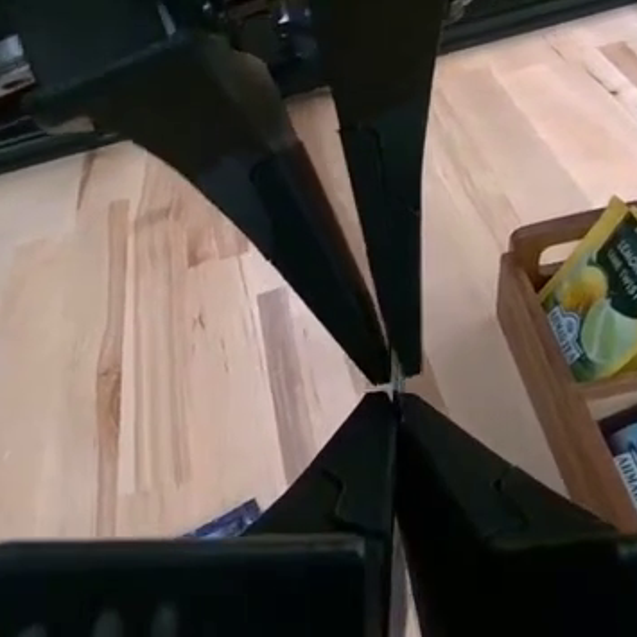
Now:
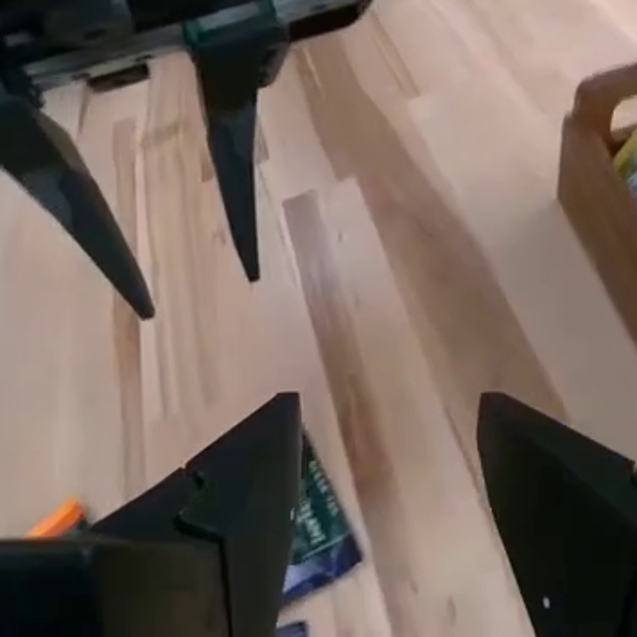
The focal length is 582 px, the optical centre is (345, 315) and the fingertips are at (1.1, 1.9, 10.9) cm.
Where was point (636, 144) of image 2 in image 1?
[557, 283]
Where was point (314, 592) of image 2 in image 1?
out of view
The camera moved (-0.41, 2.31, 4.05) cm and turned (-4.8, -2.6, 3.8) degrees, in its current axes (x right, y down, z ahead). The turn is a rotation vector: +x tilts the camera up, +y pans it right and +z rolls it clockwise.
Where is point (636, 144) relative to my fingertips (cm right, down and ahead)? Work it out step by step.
In image 1: (557, 283)
Lens distortion: small
Corrected for the turn = (557, 283) rotated by (4.8, 2.6, -3.8) degrees = (585, 217)
Shift in y = 217 − 144 = 73 px
Pixels from centre = 217 − 315 = -98 px
Depth = (focal length × move down − pixels from centre × move ahead) / shift = (582 × 2.31 − (-98) × 4.05) / 73 = (1344.42 − (-396.9)) / 73 = 1741.32 / 73 = 23.9 cm
Right of the camera = (x − centre x) × depth / focal length = (636 − 345) × 23.9 / 582 = 11.9 cm
Down from the camera = (y − centre y) × depth / focal length = (144 − 315) × 23.9 / 582 = -7.0 cm
From the fingertips = (right, down, depth) − fingertips = (11.9, -7.0, 23.9) − (1.1, 1.9, 10.9) = (10.8, -8.9, 13.0) cm
Would the fingertips close on that exact spot? no
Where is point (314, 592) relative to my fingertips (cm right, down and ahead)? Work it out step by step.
In image 1: out of view, so can't triangulate
Depth by eye ≈ 20.9 cm
Right of the camera = (x − centre x) × depth / focal length = (314 − 345) × 20.9 / 582 = -1.1 cm
Down from the camera = (y − centre y) × depth / focal length = (592 − 315) × 20.9 / 582 = 9.9 cm
From the fingertips = (right, down, depth) − fingertips = (-1.1, 9.9, 20.9) − (1.1, 1.9, 10.9) = (-2.2, 8.0, 10.0) cm
Would the fingertips close on that exact spot? no
